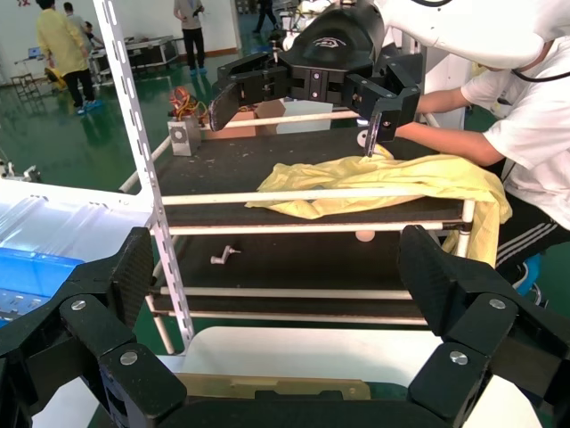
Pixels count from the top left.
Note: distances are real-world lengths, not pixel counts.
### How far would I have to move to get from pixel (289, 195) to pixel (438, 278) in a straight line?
~98.2 centimetres

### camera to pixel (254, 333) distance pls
~77.7 centimetres

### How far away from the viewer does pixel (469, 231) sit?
~109.3 centimetres

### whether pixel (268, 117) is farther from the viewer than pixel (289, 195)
yes

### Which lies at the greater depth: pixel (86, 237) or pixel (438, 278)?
pixel (86, 237)

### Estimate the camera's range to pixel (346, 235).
~161.5 centimetres

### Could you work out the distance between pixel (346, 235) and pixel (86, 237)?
~117.7 centimetres

